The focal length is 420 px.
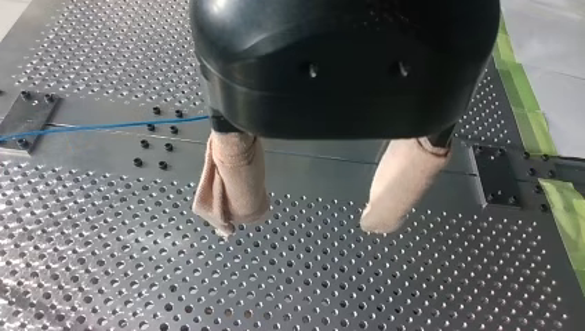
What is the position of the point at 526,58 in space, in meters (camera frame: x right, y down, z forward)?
(0.412, -0.216, 0.757)

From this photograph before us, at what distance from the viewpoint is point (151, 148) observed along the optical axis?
53.9 cm

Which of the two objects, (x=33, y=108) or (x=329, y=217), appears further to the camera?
(x=33, y=108)

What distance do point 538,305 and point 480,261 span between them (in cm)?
7.5

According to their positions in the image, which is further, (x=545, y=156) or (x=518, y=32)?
(x=518, y=32)

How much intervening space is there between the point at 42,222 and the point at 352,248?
0.348m

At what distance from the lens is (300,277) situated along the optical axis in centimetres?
46.0

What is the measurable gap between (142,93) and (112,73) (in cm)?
6.0

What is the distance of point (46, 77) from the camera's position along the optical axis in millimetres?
588

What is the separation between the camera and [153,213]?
19.09 inches

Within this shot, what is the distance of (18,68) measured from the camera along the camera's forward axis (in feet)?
1.944

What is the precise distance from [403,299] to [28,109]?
52.4 centimetres

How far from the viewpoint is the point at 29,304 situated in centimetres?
41.2

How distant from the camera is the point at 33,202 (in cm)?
47.5

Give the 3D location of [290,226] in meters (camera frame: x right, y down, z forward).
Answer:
(-0.008, 0.057, 0.496)

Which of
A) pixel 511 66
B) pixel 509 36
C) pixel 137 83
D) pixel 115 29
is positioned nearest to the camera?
pixel 137 83

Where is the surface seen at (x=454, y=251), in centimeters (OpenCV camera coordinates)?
(18.8, 8.7, 50.3)

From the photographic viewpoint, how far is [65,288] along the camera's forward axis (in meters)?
0.424

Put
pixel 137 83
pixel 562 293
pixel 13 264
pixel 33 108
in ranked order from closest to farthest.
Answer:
1. pixel 13 264
2. pixel 562 293
3. pixel 33 108
4. pixel 137 83

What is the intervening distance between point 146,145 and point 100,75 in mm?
154

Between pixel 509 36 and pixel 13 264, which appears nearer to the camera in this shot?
pixel 13 264

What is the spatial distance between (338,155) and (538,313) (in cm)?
29.9

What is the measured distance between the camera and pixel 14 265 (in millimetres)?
431
